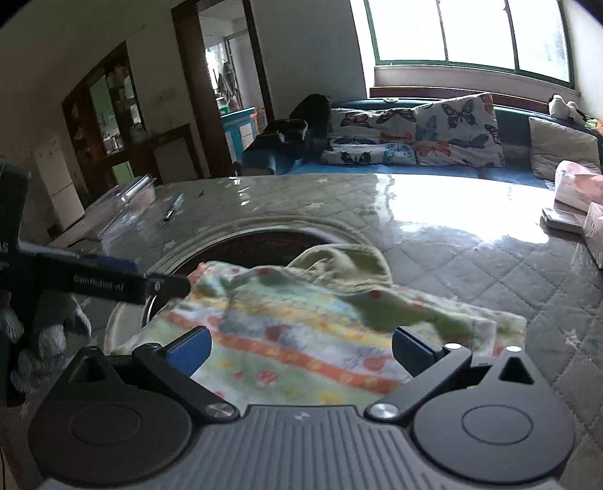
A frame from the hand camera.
Looking at the surface at (x=301, y=71) and the surface at (x=195, y=162), what sits nearer the lens is the surface at (x=301, y=71).
Looking at the surface at (x=519, y=196) and the surface at (x=314, y=49), what sits nearer the lens is the surface at (x=519, y=196).
Looking at the surface at (x=529, y=258) and the surface at (x=351, y=155), what sits nearer the lens is the surface at (x=529, y=258).
The distance separating the surface at (x=301, y=71) and the surface at (x=529, y=258) is roughly 6.9 ft.
The camera is separated from the surface at (x=466, y=307) by 0.6 ft.
Between the surface at (x=314, y=49) and the surface at (x=466, y=307), the distance is 7.0 ft.
